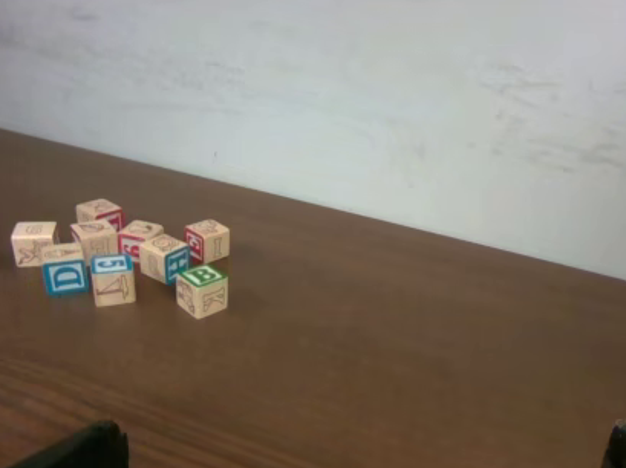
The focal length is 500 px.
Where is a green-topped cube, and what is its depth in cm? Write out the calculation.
Location: (201, 291)
Edges: (202, 265), (202, 317)
Apparent size = 317 - 265 = 52 px
Real size: about 4.3 cm
Distance from the camera = focal length * real size / apparent size = 500 * 4.3 / 52 = 41.3 cm
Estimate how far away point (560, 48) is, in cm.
51.7
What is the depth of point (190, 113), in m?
0.647
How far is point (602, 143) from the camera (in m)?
0.546
